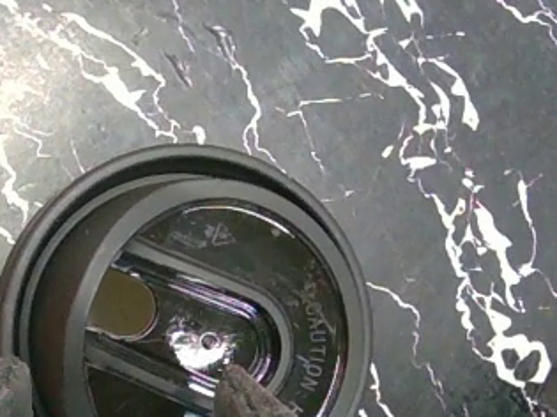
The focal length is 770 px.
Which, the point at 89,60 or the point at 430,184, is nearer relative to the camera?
the point at 89,60

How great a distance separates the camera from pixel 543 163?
0.371 m

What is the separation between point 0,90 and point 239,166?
0.411ft

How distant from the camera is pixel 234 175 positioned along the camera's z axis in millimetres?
181

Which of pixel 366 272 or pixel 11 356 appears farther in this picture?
pixel 366 272

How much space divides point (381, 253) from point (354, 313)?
0.156 meters

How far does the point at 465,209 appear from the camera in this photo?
1.146ft

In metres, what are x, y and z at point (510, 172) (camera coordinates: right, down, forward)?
(0.099, -0.015, 0.362)

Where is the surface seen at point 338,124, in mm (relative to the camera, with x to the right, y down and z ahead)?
(23, -33, 324)

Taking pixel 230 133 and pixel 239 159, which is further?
pixel 230 133

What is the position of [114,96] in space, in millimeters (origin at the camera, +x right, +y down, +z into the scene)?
(-61, -41, 281)

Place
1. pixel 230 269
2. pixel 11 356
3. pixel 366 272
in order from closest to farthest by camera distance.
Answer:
pixel 11 356
pixel 230 269
pixel 366 272

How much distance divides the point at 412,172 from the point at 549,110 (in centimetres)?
7.8

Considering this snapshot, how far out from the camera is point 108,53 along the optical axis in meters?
0.281

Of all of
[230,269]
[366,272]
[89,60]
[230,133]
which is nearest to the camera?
[230,269]

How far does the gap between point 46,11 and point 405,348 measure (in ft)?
0.645

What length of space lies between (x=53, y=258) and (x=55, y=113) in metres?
0.126

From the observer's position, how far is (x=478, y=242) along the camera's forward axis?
0.351 m

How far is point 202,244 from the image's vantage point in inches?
6.49

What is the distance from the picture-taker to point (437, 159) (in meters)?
0.344

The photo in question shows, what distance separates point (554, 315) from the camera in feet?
1.207

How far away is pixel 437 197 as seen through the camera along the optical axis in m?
0.343

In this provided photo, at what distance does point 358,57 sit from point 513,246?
110 mm
